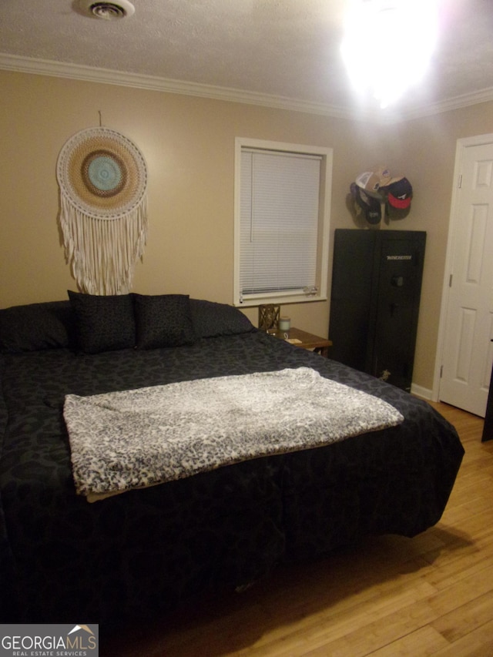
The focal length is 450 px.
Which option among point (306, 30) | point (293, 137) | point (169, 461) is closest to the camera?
point (169, 461)

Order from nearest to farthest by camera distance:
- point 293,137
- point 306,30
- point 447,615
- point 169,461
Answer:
point 169,461, point 447,615, point 306,30, point 293,137

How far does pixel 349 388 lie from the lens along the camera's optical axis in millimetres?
2033

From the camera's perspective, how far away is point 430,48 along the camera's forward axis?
2.35 metres

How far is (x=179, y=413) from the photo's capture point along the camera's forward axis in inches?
68.6

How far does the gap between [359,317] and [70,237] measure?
91.1 inches

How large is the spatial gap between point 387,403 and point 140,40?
87.9 inches

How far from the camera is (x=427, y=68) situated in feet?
8.89

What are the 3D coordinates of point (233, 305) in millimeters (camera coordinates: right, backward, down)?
(-101, -3615, -184)

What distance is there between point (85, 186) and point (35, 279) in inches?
27.6

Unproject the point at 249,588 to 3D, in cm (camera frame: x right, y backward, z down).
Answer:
(1, -178, 102)

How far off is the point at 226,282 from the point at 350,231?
112cm

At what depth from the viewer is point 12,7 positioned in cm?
206

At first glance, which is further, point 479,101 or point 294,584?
point 479,101

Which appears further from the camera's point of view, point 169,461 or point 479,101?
point 479,101

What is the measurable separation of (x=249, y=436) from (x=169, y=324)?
1392 mm

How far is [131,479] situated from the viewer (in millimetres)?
1354

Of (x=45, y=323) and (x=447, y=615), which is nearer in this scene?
(x=447, y=615)

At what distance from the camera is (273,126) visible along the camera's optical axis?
3502 millimetres

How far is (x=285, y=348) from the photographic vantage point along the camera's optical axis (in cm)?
283

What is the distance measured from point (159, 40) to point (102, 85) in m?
0.71

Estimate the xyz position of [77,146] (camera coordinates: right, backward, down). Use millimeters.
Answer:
(-1094, -2936, -1176)

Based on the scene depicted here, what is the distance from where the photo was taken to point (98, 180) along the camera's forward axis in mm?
3035
